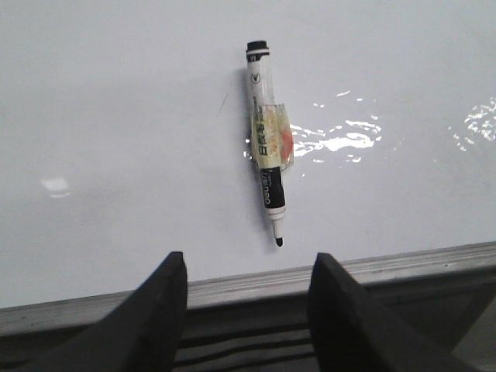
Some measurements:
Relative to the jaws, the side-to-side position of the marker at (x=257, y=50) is 0.8 cm right.
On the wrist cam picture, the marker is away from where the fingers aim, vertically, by 5.8 cm up.
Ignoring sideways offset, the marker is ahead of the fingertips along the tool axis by 14.8 cm.
